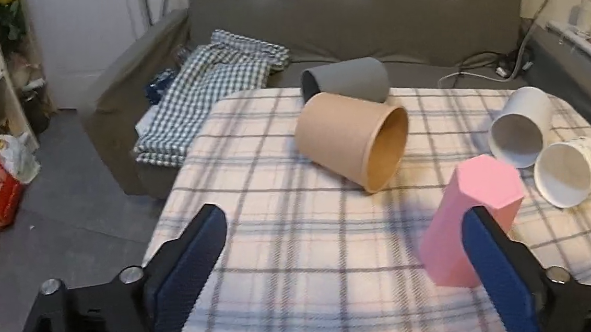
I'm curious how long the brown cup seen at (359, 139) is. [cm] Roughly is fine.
12 centimetres
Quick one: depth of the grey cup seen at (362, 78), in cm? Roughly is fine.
40 centimetres
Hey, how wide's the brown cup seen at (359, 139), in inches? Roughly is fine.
3 inches
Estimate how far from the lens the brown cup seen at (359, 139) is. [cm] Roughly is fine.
27 centimetres
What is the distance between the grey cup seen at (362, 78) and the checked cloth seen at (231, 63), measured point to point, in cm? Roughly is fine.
61 centimetres
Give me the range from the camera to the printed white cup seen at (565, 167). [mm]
292 millimetres
